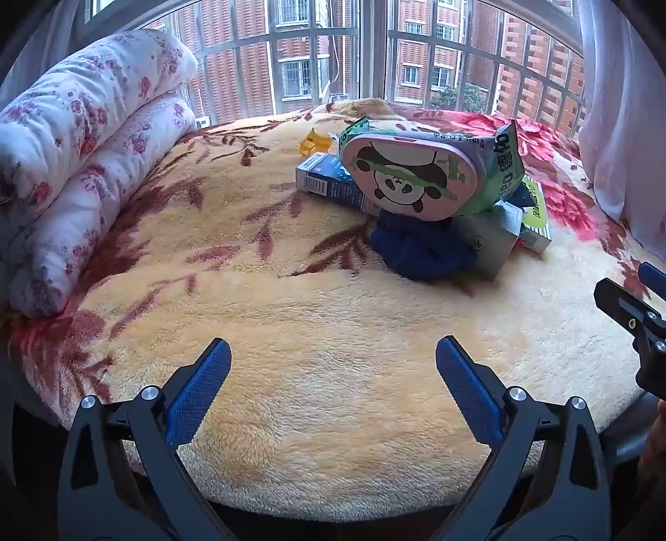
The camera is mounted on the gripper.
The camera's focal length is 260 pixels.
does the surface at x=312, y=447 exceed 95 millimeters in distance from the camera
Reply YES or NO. YES
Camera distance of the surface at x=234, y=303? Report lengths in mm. 182 millimeters
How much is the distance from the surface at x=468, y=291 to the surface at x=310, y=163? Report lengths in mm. 216 millimeters
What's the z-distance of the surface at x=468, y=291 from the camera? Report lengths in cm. 19.4 centimeters
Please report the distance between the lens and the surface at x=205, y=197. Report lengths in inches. 11.5 inches
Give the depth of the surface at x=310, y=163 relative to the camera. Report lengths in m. 0.278 meters
